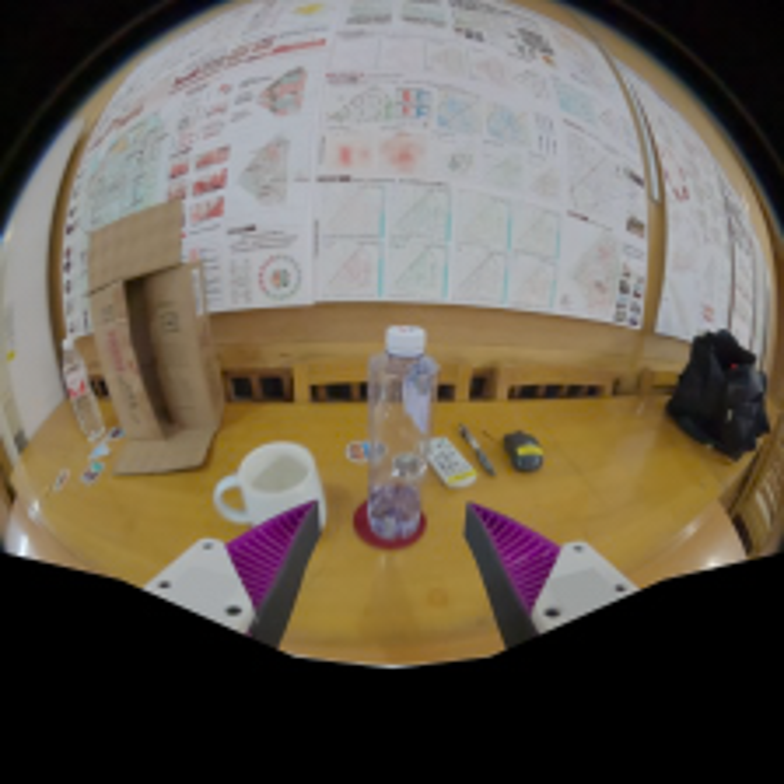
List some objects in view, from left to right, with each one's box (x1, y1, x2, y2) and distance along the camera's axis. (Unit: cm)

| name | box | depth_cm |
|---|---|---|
| white mug | [214, 441, 326, 528] | 30.5 |
| wooden chair | [294, 357, 472, 402] | 60.0 |
| small card | [346, 441, 371, 462] | 48.1 |
| red round coaster | [354, 500, 427, 550] | 35.0 |
| clear plastic bottle | [368, 326, 438, 539] | 23.8 |
| white remote control | [427, 438, 476, 486] | 45.3 |
| wooden chair | [490, 364, 620, 399] | 63.4 |

